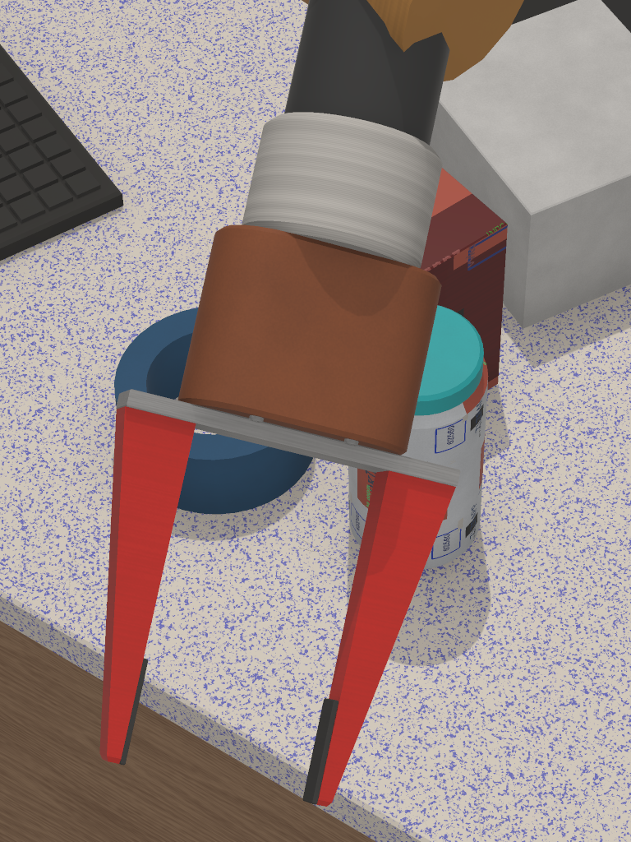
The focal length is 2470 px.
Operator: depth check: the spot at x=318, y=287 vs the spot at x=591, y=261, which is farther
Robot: The spot at x=591, y=261 is more distant.
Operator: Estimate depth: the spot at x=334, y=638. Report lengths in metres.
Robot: The camera is 1.30 m from the spot at x=334, y=638.
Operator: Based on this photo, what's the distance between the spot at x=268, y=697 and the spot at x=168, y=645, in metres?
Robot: It's about 0.06 m.
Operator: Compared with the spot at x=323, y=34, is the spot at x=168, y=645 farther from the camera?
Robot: yep
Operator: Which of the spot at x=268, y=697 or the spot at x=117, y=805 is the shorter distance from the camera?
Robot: The spot at x=268, y=697 sits closer.
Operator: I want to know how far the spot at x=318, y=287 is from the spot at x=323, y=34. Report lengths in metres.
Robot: That's roughly 0.09 m.
